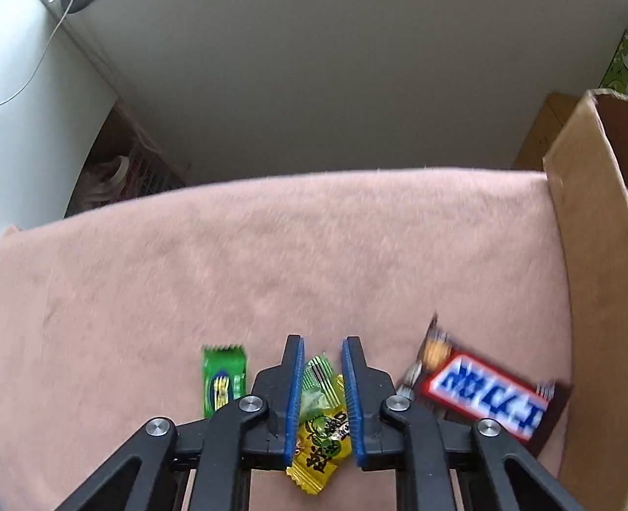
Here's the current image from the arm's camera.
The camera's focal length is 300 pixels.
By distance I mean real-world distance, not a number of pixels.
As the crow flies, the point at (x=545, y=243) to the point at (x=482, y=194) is 4 cm.
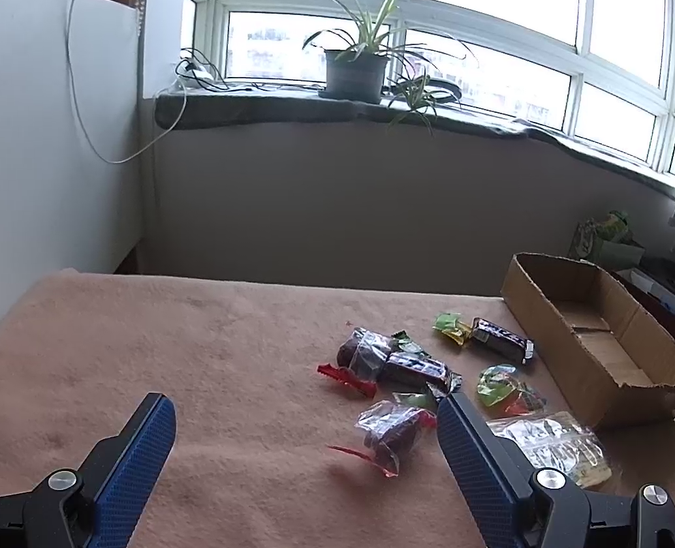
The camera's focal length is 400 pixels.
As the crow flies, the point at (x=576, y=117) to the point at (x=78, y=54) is 194 cm.
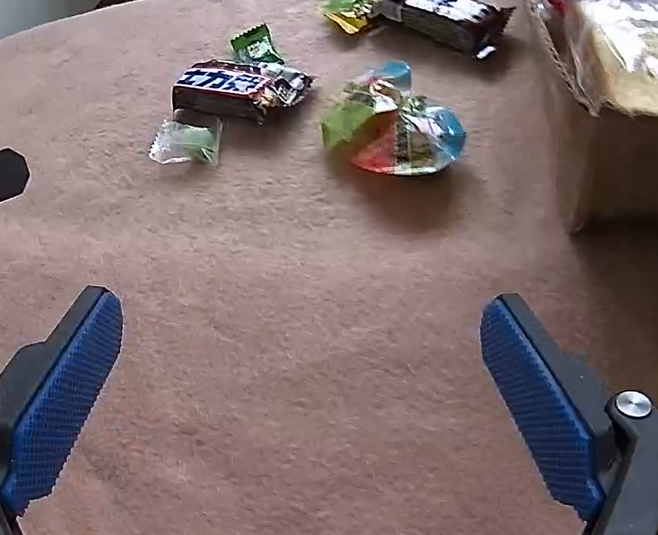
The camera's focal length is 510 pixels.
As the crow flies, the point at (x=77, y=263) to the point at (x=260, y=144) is 11 cm.
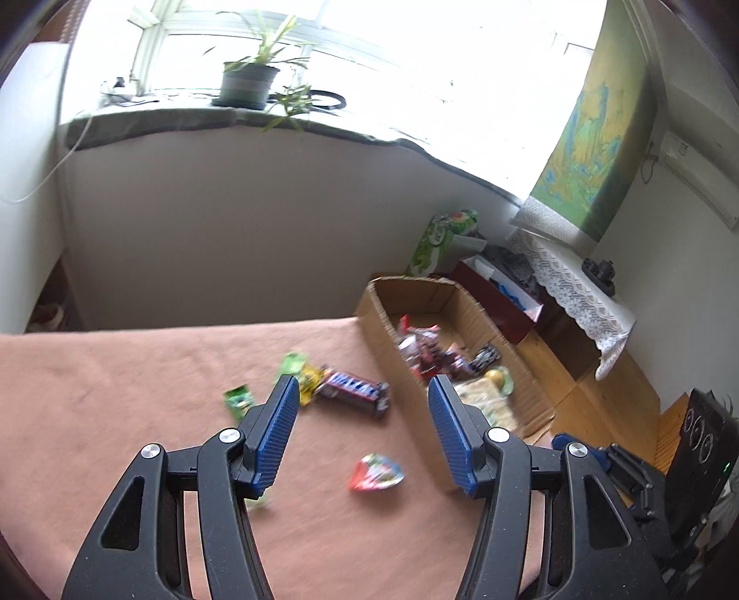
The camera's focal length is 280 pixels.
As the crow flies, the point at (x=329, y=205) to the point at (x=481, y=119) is 151 cm.
